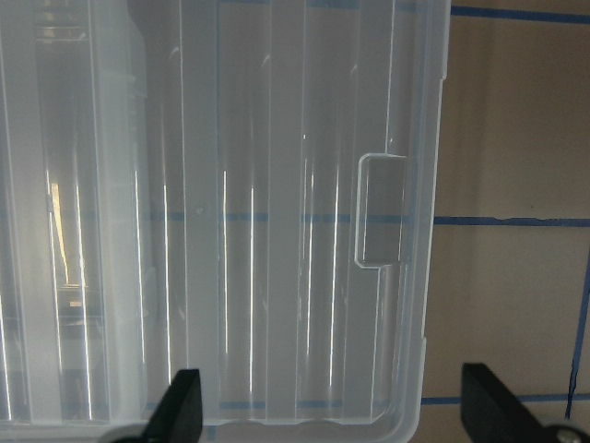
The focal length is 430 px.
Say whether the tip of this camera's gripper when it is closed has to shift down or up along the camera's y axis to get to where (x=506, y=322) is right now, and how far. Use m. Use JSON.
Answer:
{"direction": "down", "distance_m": 0.071}

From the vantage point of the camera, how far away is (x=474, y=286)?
0.54m

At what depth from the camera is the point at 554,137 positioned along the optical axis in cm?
51.2

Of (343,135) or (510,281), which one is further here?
(510,281)

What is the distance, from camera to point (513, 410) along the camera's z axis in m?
0.11

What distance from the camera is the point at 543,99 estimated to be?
19.81 inches

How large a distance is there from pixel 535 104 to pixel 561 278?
0.722 feet

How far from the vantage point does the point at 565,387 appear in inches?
22.41

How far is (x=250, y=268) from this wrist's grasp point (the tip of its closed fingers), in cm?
35.4

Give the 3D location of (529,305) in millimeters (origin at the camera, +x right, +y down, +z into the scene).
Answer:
(296, 107, 545)

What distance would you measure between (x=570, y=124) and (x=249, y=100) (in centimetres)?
38.2

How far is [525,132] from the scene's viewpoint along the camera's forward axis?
0.51 m

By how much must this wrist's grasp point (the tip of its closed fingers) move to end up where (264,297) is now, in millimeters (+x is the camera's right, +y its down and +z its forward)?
(-51, 34, 355)

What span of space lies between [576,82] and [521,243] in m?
0.20

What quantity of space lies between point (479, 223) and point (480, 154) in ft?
0.27

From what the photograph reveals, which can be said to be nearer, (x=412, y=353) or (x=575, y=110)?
(x=412, y=353)

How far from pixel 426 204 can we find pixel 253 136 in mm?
238

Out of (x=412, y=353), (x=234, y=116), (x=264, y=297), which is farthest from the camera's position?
(x=264, y=297)

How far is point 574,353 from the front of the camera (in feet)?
1.84

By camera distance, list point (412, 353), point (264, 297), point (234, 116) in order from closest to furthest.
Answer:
point (412, 353), point (234, 116), point (264, 297)

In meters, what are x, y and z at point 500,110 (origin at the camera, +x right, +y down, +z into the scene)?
(0.238, -0.130, 0.501)

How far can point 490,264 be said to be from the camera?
0.53 m

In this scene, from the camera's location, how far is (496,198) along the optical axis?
519 millimetres

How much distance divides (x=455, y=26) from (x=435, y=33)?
22.2 cm

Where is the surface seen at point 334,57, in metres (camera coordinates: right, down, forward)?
(0.041, -0.182, 0.477)

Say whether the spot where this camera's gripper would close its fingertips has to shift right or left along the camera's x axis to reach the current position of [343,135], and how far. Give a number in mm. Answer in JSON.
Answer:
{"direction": "right", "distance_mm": 41}
